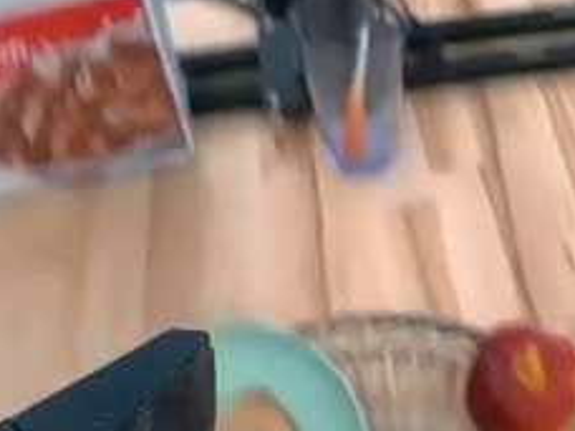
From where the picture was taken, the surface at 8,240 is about 69 cm away.
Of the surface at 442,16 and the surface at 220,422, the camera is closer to the surface at 220,422.
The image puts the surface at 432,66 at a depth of 73 cm.
